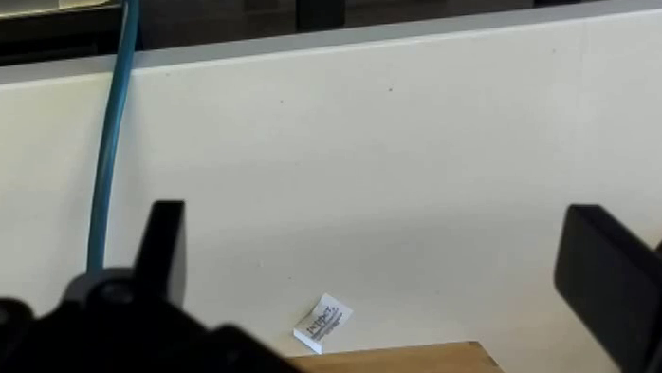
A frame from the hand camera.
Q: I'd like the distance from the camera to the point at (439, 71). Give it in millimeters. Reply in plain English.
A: The depth of the point at (439, 71) is 408 millimeters.
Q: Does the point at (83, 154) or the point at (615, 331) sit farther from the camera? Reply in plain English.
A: Comparing the point at (83, 154) with the point at (615, 331), the object at greater depth is the point at (83, 154).
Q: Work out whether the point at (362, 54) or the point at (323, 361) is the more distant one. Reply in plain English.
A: In terms of distance to the camera, between the point at (362, 54) and the point at (323, 361) the larger belongs to the point at (323, 361).
